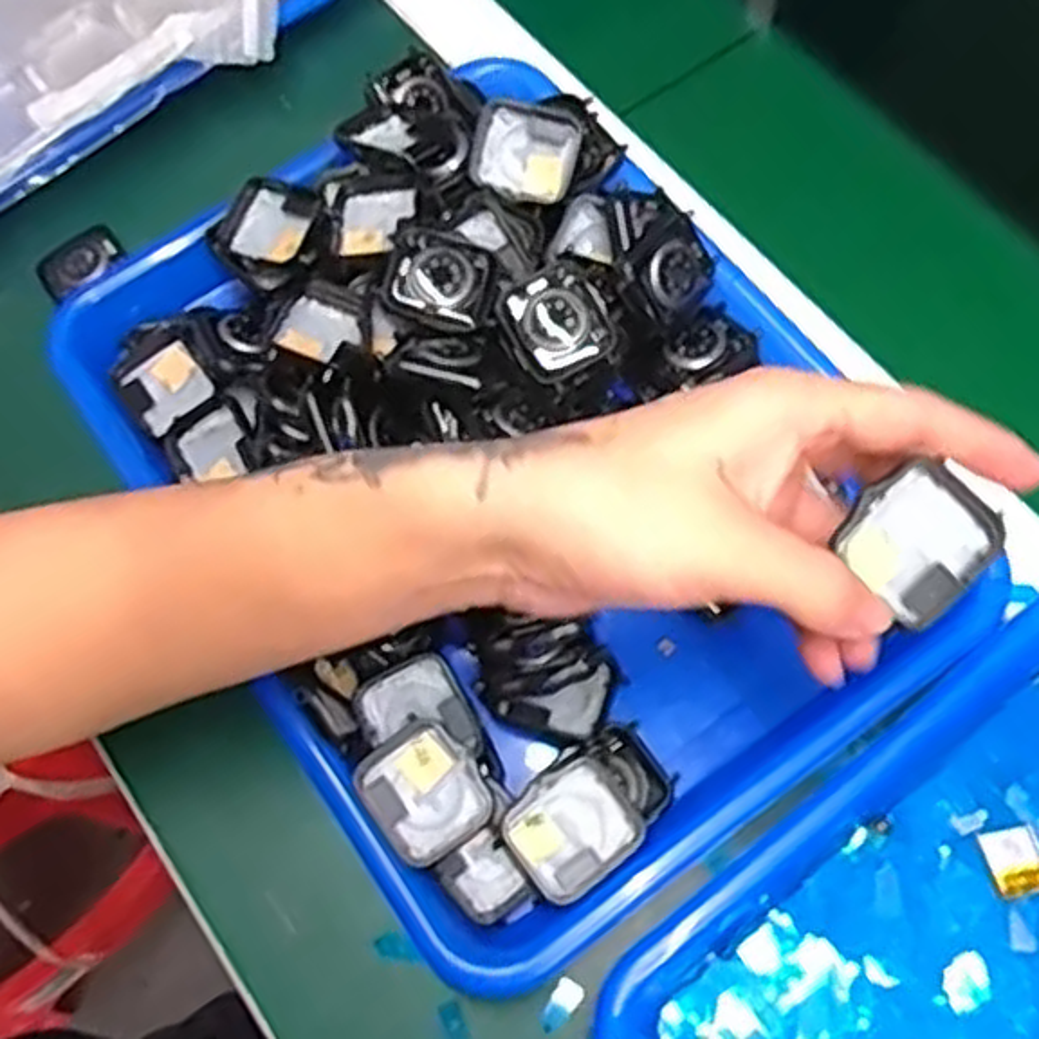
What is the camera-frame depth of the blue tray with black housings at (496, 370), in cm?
42.8
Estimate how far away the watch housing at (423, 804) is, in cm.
37.4
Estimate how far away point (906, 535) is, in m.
0.30
